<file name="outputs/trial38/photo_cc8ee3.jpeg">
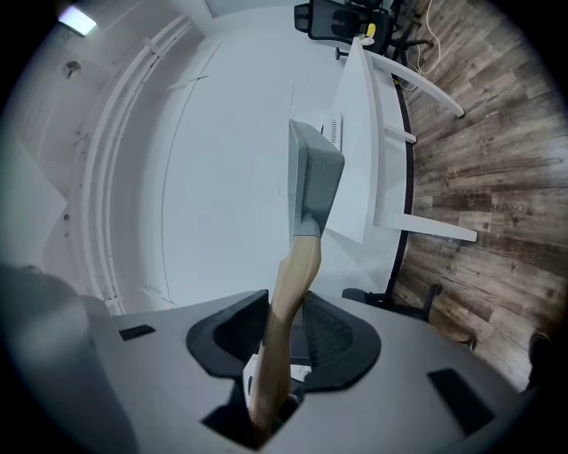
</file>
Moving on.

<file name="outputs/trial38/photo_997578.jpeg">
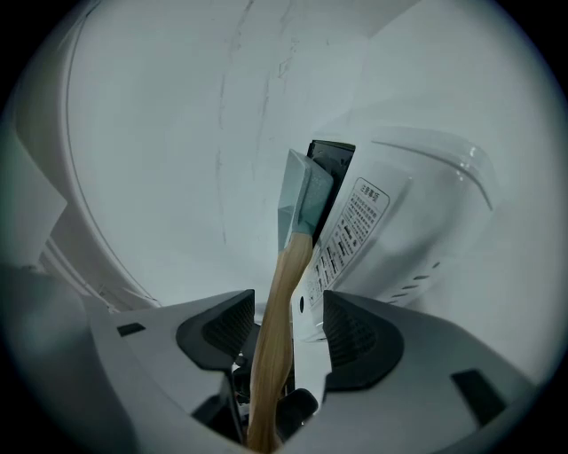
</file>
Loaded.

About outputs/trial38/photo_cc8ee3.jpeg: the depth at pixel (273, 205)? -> Approximately 952 mm
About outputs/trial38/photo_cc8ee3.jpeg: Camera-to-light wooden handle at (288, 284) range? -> Approximately 100 mm
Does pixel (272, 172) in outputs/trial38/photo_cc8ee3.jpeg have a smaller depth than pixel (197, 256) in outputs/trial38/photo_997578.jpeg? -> Nope
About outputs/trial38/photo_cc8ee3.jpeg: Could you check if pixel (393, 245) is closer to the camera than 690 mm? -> Nope
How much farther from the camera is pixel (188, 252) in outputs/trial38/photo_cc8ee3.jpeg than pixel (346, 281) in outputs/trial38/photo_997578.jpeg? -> 949 mm
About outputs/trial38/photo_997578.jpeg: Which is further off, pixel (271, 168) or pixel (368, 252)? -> Pixel (271, 168)
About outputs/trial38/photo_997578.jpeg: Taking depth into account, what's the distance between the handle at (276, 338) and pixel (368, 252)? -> Approximately 86 mm
